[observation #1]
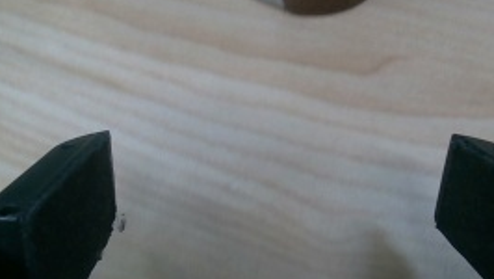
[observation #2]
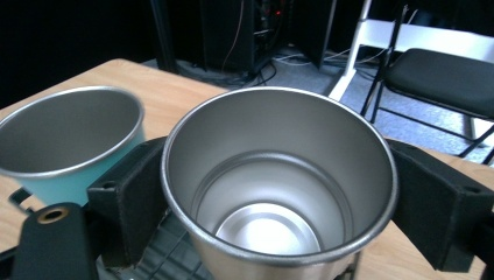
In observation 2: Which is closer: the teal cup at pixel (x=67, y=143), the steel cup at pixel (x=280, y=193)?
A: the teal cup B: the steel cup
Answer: B
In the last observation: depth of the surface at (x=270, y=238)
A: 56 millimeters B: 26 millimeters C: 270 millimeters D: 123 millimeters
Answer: D
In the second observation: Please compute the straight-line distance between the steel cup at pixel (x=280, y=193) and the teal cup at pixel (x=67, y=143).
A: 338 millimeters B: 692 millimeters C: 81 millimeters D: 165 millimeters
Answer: D
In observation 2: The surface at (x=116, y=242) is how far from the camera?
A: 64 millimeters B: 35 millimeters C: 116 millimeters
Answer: A
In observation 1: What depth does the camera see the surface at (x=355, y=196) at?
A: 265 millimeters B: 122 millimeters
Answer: B
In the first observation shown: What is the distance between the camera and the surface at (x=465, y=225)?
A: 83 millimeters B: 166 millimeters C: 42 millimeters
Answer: A
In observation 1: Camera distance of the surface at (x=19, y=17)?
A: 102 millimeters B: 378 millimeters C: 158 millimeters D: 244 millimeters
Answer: C
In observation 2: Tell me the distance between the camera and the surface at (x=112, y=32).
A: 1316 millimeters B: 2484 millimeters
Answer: A
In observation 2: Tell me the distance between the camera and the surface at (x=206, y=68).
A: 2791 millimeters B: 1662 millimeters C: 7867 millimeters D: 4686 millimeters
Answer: B
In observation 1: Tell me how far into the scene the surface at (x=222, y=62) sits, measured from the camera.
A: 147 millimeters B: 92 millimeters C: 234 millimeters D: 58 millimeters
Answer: A
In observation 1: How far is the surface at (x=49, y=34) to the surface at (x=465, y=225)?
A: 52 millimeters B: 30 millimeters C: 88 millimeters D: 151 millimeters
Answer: D
